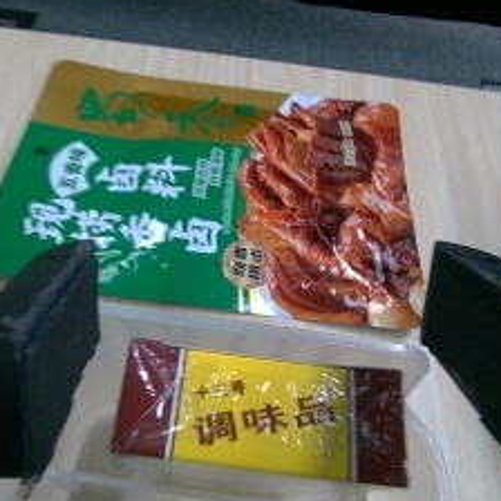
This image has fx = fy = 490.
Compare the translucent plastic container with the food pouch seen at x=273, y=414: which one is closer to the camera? The food pouch.
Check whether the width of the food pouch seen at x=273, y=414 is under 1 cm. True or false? False.
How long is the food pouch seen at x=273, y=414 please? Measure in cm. 5.8 cm.
